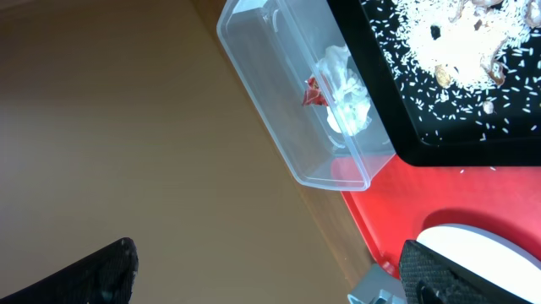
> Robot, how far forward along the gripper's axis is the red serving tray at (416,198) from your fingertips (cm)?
That'd be 29.7 cm.
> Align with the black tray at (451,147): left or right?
Going by the photo, right.
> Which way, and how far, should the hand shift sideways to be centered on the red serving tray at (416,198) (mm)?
I'd say 237 mm right.
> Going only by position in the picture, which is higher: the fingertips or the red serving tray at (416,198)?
In the picture, the red serving tray at (416,198) appears higher than the fingertips.
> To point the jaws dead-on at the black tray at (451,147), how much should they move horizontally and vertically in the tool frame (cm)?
Move the gripper 22.9 cm right and 6.6 cm down.
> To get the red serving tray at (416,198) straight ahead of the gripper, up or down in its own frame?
Move the gripper down.
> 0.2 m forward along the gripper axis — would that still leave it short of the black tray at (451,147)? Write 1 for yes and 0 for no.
1
